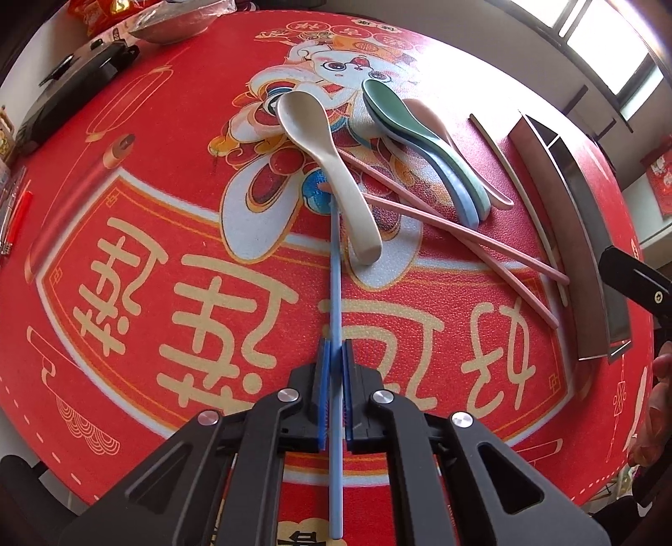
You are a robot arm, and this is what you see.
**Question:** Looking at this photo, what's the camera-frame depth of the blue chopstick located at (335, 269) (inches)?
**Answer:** around 5.6 inches

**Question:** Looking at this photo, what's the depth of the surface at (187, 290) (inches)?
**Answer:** around 5.1 inches

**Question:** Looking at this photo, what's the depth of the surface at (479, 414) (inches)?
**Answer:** around 5.0 inches

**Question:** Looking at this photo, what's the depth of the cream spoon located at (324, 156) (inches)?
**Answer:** around 5.9 inches

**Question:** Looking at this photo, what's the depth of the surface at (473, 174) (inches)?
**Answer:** around 6.3 inches

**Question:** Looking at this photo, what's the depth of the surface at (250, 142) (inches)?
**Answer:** around 6.6 inches

